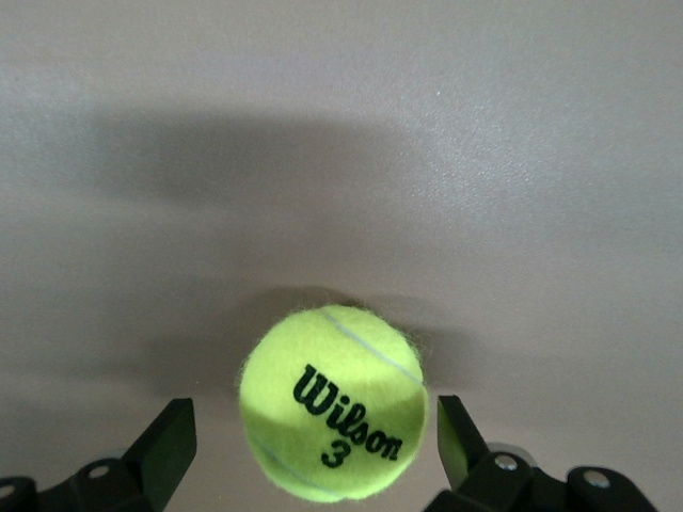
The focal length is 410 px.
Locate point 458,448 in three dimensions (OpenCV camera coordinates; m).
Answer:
(0.034, 0.057, 0.123)

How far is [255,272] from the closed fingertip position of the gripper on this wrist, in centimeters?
6.2

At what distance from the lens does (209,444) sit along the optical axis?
19.8 centimetres

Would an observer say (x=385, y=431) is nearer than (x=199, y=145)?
Yes

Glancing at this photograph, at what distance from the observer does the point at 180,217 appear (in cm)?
17.3

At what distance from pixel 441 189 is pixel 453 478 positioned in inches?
4.20

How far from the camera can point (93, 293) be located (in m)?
0.181

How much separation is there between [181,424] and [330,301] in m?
0.075

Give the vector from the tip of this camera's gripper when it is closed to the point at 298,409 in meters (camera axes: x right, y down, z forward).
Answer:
(-0.003, -0.013, -0.036)

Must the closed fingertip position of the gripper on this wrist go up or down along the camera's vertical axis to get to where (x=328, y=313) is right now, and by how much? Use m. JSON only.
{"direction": "up", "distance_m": 0.040}

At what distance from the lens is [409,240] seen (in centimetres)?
17.6

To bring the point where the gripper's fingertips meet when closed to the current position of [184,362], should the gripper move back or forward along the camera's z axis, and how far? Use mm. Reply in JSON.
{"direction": "forward", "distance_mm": 25}

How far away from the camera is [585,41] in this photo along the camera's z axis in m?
0.158

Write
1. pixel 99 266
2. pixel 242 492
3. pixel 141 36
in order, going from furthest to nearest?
pixel 242 492 → pixel 99 266 → pixel 141 36

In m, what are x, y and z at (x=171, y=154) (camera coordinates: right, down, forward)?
(-0.070, -0.042, 0.167)

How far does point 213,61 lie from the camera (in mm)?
160

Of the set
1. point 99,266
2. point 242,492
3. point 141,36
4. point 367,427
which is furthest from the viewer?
point 242,492

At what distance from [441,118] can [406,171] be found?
2.5 cm

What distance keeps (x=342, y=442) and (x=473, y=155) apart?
4.71 inches

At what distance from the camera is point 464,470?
0.116 meters

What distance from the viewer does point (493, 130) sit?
16.6cm

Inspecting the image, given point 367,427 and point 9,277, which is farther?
point 9,277

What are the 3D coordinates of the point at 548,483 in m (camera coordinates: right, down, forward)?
(0.052, 0.057, 0.103)

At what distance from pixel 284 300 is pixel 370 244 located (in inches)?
1.77

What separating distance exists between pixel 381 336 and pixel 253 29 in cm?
12.6

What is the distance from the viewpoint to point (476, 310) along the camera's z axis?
0.183 meters

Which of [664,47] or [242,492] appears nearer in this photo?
[664,47]
